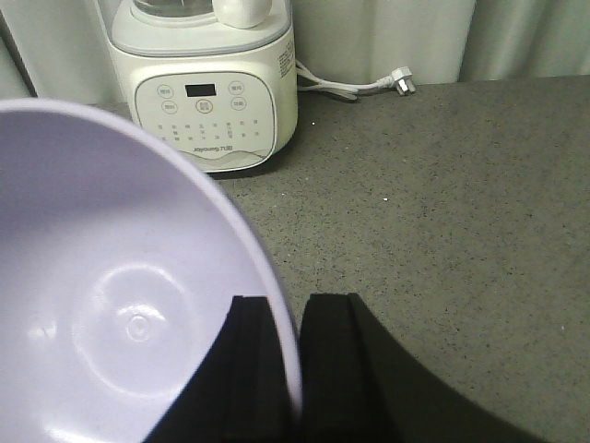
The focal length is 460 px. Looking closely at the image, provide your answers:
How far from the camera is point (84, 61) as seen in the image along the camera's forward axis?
657 mm

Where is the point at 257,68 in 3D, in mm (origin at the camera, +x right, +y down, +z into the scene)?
(-40, -141, 467)

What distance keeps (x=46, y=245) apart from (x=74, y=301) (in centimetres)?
2.0

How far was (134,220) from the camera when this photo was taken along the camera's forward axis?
0.143 meters

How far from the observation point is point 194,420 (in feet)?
0.224

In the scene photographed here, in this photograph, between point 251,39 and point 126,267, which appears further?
point 251,39

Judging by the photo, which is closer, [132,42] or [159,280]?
[159,280]

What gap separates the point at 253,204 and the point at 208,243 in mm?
406

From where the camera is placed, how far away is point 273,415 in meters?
0.070

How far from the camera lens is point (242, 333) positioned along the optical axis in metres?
0.091

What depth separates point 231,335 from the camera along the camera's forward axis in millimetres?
91

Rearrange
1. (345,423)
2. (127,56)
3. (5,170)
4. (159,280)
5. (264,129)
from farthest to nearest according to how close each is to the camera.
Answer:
(264,129) → (127,56) → (159,280) → (5,170) → (345,423)

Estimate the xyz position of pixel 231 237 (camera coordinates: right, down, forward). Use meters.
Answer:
(-0.018, 0.009, 0.128)

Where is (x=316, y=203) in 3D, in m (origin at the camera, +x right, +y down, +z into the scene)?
(0.023, -0.004, 0.538)

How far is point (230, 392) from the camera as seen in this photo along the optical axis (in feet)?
0.247

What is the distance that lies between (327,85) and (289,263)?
30.6 centimetres

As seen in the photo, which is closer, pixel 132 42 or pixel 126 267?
pixel 126 267

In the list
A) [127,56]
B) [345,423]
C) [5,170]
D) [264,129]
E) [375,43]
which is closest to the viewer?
[345,423]

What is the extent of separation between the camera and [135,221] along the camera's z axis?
144 mm

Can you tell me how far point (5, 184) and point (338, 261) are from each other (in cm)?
37.6

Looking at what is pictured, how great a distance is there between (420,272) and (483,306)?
6.5cm

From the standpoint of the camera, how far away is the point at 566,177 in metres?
0.554

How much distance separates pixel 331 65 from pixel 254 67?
0.779 feet
